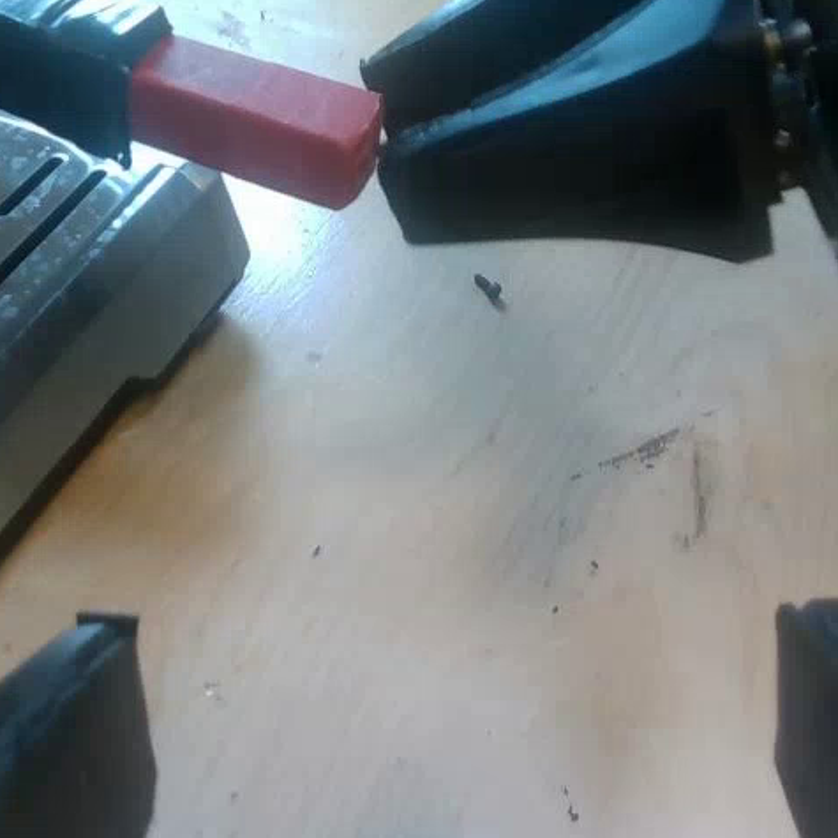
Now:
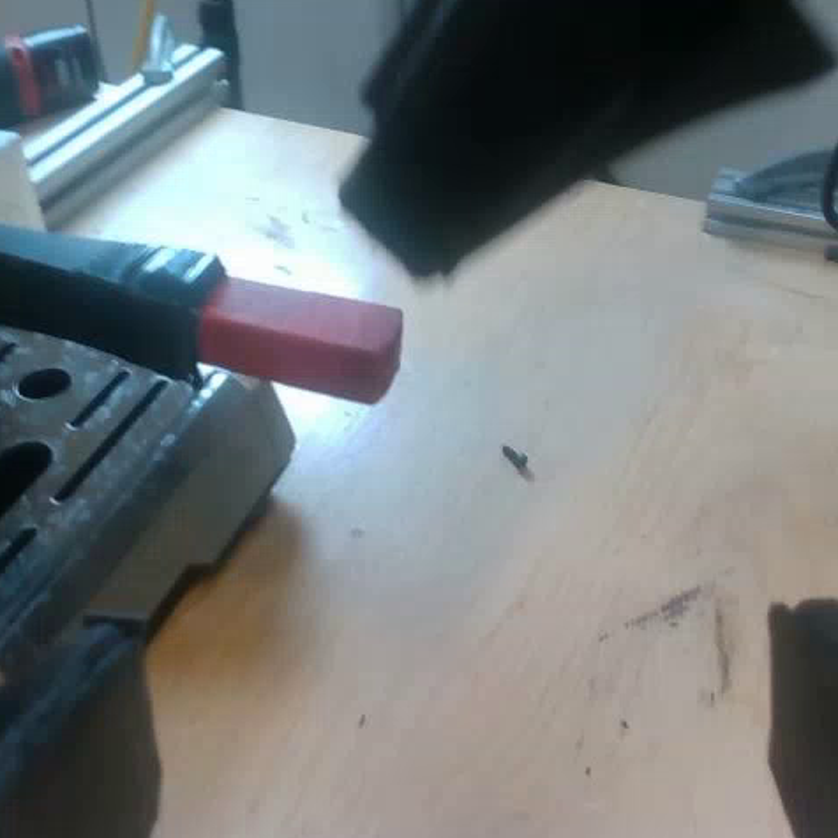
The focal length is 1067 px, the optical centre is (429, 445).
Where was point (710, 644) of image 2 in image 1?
[686, 487]
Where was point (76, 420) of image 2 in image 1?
[1, 208]
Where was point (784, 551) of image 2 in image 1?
[767, 395]
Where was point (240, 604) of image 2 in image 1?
[186, 425]
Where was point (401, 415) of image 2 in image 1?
[366, 235]
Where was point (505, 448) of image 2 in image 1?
[477, 277]
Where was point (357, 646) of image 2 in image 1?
[312, 475]
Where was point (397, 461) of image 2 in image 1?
[360, 283]
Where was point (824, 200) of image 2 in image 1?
hidden
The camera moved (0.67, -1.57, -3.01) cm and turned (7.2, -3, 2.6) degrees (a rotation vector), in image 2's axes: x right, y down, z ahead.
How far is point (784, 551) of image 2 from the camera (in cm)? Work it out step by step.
Match in image 1: (767, 395)
Lens distortion: small
Without the rotation = (767, 395) rotated by (-7.2, 3, -2.6) degrees = (830, 513)
Parallax in x = 830 - 784 = 46 px
Pixels from centre = 830 - 429 = 401 px
Depth = (focal length * move right - pixels from centre * move ahead) / parallax = (1067 * 0.67 - 401 * (-3.01)) / 46 = (714.89 - (-1207.01)) / 46 = 1921.9 / 46 = 41.8 cm
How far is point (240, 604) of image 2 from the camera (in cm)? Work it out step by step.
Match in image 1: (186, 425)
Lens distortion: small
Without the rotation = (186, 425) rotated by (-7.2, 3, -2.6) degrees = (245, 569)
Parallax in y = 569 - 604 = -35 px
Pixels from centre = 569 - 445 = 124 px
Depth = (focal length * move down - pixels from centre * move ahead) / parallax = (1067 * (-1.57) - 124 * (-3.01)) / (-35) = (-1675.19 - (-373.24)) / (-35) = -1301.95 / (-35) = 37.2 cm
